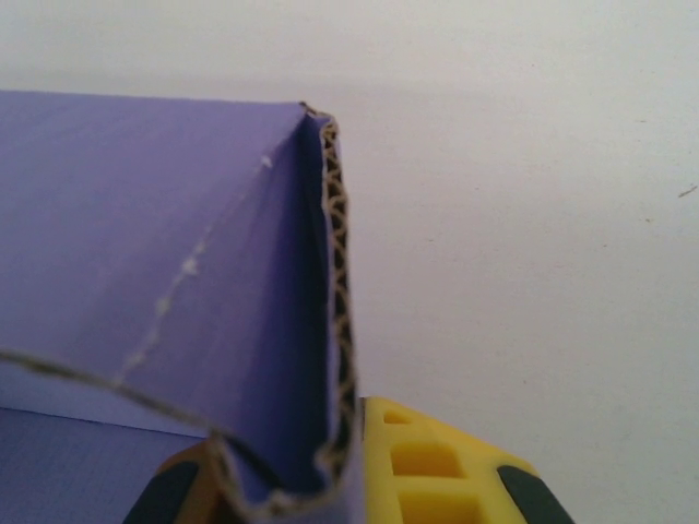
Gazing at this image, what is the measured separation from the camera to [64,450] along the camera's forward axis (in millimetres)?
123

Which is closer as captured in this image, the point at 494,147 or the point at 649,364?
the point at 649,364

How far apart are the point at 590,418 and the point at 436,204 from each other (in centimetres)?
8.4

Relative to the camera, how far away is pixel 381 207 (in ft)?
0.497

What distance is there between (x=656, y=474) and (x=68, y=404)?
173mm

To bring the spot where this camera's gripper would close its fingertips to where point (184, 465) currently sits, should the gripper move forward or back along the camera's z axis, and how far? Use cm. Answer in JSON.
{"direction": "back", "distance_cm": 2.9}

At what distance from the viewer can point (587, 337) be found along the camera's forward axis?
5.38 inches

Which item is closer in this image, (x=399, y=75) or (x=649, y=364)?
(x=649, y=364)

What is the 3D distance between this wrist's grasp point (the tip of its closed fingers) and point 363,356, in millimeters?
44

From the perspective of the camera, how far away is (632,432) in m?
0.128

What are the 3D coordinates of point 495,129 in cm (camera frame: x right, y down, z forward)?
(5.3, -4.9, 15.9)

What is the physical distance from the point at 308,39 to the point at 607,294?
0.148m

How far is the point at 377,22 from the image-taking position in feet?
0.571

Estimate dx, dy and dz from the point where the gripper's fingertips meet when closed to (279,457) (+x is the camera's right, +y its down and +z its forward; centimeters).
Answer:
(-1.4, -0.2, -2.0)

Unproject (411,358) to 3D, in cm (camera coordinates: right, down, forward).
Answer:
(1.9, 3.1, 13.7)

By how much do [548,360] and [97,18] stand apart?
0.223m

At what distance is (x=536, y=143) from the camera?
0.513 feet

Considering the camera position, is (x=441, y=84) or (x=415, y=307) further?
(x=441, y=84)

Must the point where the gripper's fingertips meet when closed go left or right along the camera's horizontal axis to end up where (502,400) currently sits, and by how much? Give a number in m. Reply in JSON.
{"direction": "right", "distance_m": 0.046}

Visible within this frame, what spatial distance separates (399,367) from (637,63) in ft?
0.488

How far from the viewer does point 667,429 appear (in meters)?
0.128

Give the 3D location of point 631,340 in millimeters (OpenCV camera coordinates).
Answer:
(90, 25, 136)

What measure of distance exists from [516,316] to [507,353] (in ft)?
0.041

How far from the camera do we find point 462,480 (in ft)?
0.198

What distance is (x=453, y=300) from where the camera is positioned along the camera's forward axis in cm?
14.2
